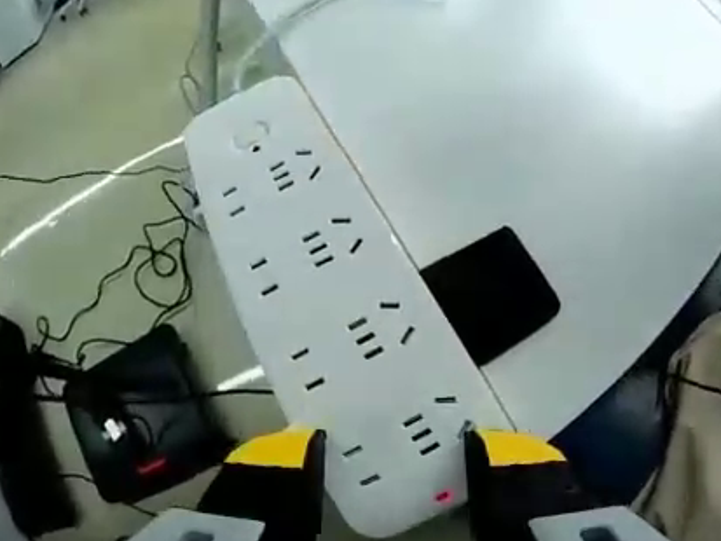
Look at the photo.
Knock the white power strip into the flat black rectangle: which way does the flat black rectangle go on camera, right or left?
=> right
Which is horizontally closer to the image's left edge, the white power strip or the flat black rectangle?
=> the white power strip
